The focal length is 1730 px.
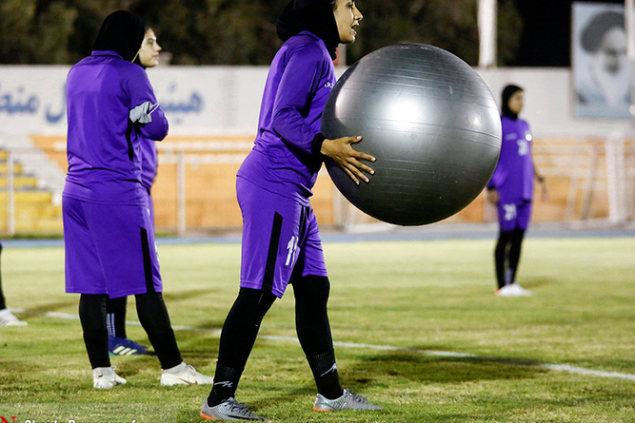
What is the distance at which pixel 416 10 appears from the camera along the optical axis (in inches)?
2927

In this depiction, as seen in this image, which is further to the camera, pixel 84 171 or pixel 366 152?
pixel 84 171

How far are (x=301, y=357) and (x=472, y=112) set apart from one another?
3.91 meters

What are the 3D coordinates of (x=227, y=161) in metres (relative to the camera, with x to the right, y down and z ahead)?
(-2.52, -1.41, 48.26)

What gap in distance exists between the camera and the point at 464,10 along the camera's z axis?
2889 inches

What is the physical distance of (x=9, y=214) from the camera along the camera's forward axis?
139ft

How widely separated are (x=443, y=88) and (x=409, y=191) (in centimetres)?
51

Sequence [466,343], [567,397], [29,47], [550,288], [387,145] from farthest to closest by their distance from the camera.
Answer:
[29,47]
[550,288]
[466,343]
[567,397]
[387,145]

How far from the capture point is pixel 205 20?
6894cm

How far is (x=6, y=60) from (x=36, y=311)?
47653 millimetres

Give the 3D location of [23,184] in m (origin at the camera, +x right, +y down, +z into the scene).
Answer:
(-7.35, -0.67, 43.25)

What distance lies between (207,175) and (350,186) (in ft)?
126

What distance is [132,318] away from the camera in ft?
52.1

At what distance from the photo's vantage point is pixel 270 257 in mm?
8227

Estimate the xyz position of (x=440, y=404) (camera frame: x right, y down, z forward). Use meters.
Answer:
(0.64, 1.01, 9.04)

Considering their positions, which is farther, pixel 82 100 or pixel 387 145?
pixel 82 100

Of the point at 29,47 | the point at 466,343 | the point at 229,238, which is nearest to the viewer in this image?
the point at 466,343

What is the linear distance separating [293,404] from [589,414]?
1.52 metres

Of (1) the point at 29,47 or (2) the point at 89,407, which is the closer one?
(2) the point at 89,407

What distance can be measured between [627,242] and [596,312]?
2200 cm

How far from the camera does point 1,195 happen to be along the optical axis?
140 ft

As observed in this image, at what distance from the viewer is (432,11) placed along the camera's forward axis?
74.2m

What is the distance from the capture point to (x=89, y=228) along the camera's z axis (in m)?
9.68
